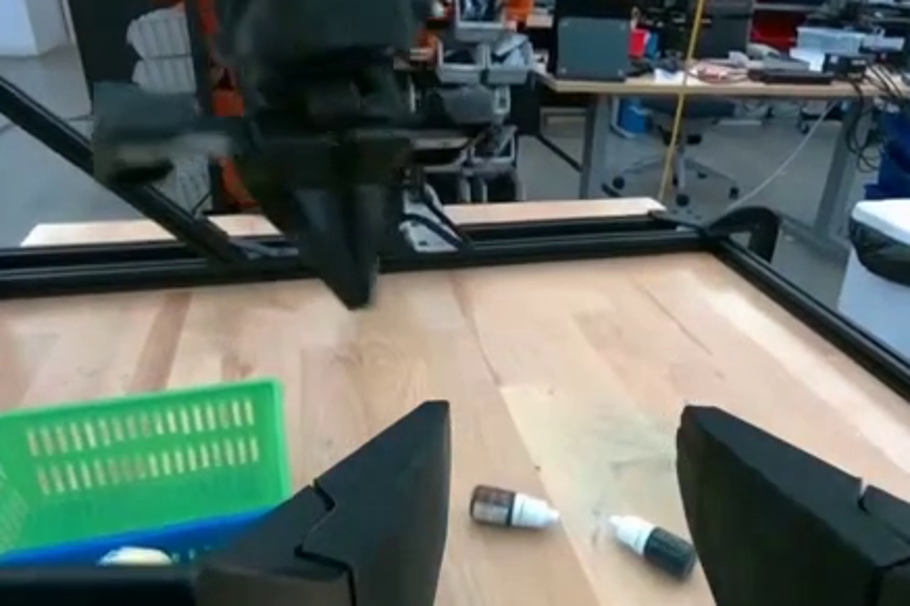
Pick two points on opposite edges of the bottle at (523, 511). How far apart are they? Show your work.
True size ≈ 4.9 cm
Endpoints: (470, 501), (556, 518)
Size in pixels = √((556 − 470)² + (518 − 501)²) = 88 px
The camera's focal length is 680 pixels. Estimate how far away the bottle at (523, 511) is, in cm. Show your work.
Depth = focal length × true size ÷ size in pixels = 680 × 4.9 ÷ 88 = 37.9 cm
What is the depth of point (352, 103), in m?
0.286
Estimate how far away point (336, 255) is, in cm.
29.4
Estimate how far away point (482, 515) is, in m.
0.379
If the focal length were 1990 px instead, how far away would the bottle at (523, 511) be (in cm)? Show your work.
Depth = focal length × true size ÷ size in pixels = 1990 × 4.9 ÷ 88 = 110.8 cm
